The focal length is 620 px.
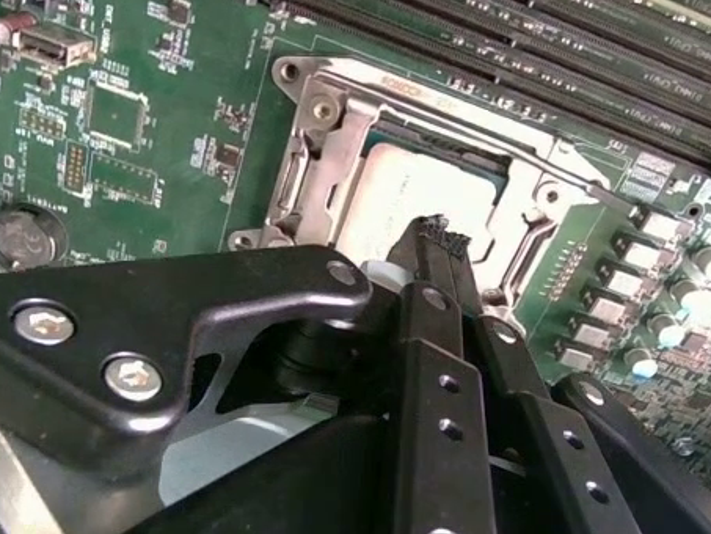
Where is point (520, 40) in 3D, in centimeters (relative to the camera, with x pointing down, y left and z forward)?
(-5.9, -4.3, 16.3)

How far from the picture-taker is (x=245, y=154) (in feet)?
0.619

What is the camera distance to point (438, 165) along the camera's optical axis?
176mm

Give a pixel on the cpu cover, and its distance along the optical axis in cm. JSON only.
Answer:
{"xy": [305, 157], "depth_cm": 18.1}

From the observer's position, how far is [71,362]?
0.229ft

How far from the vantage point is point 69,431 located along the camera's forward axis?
0.067 metres

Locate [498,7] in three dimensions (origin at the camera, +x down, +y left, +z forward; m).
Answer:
(-0.066, -0.037, 0.159)

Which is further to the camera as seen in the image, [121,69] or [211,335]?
[121,69]

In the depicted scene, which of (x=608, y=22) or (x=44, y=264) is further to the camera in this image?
(x=44, y=264)

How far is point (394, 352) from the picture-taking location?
103 millimetres

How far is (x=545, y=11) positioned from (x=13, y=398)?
0.485ft

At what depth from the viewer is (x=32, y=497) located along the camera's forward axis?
66 millimetres

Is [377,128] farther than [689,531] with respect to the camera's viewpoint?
Yes

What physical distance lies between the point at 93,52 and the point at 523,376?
0.148 metres

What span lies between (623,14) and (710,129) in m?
0.040

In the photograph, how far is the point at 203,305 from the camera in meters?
0.089

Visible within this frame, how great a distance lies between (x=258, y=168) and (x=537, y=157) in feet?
0.271

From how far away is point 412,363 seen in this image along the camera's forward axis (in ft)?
0.311
